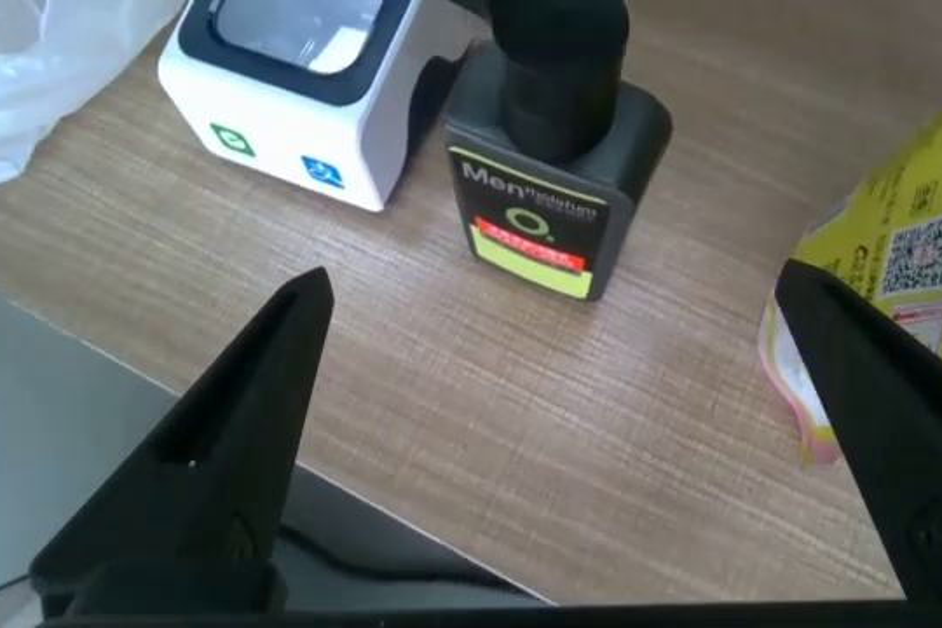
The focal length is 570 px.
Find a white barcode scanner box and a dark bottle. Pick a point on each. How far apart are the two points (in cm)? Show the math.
White barcode scanner box: at (306, 81), depth ≈ 21.6 cm
Dark bottle: at (557, 131), depth ≈ 14.8 cm
Difference across the image ≈ 9.8 cm
Depth difference = 21.6 - 14.8 = 6.8 cm
Total distance = √(difference across the image² + depth difference²) = √(9.8² + 6.8²) = 11.9 cm
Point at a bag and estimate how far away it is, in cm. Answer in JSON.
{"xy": [42, 51], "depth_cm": 21.5}
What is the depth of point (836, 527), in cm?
22.0
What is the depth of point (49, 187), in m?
0.269
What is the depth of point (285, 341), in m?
0.098
